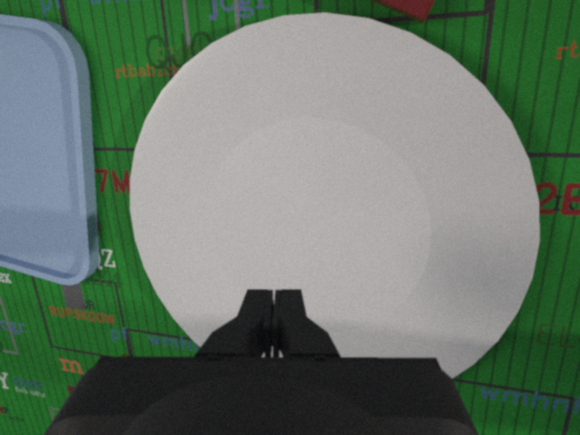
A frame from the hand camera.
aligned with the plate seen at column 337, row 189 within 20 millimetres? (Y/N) N
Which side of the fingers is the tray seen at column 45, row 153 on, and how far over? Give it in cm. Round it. left 18 centimetres
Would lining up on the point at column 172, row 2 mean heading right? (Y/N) N
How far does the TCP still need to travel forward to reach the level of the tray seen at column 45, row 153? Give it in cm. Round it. approx. 15 centimetres
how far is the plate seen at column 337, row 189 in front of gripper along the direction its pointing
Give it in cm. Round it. approx. 9 centimetres
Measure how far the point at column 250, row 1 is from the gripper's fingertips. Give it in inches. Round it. approx. 7 inches
